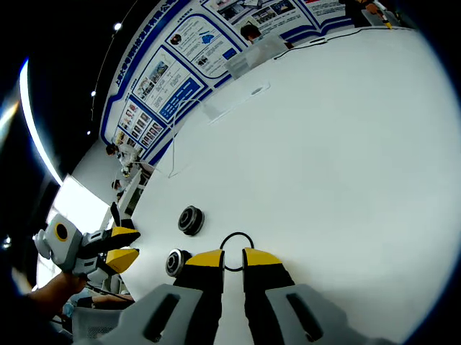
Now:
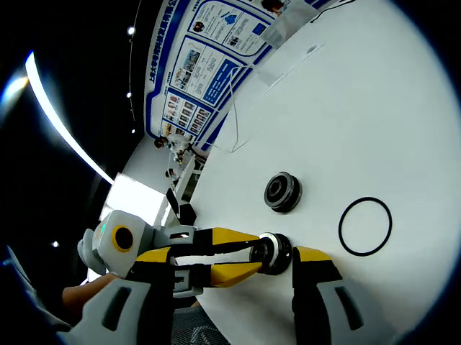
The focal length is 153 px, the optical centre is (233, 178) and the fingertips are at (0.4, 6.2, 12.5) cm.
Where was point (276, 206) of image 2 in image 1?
[184, 230]
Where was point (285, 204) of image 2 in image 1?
[189, 229]
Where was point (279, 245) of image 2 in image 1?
[182, 259]
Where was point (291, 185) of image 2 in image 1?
[194, 216]
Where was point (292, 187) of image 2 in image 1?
[195, 218]
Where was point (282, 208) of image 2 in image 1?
[188, 232]
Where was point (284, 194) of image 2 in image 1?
[188, 222]
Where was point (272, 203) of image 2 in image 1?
[181, 227]
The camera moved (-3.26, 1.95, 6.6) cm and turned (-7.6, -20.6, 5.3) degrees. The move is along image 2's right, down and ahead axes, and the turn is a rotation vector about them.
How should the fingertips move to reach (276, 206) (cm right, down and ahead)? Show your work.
In image 1: (184, 230)
Lens distortion: too large to triangulate
Depth: about 14.8 cm
Right of the camera: about 4.3 cm
Down from the camera: about 2.9 cm
Offset = (right, down, depth) - fingertips = (4.3, 2.9, 14.8) - (0.4, 6.2, 12.5) = (3.9, -3.3, 2.3) cm
If I closed now, would that point be between the fingertips? no
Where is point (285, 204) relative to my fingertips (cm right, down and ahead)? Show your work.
In image 1: (189, 229)
Lens distortion: too large to triangulate
Depth: about 14.4 cm
Right of the camera: about 5.2 cm
Down from the camera: about 2.6 cm
Offset = (right, down, depth) - fingertips = (5.2, 2.6, 14.4) - (0.4, 6.2, 12.5) = (4.8, -3.6, 1.9) cm
If I closed now, would that point be between the fingertips? no
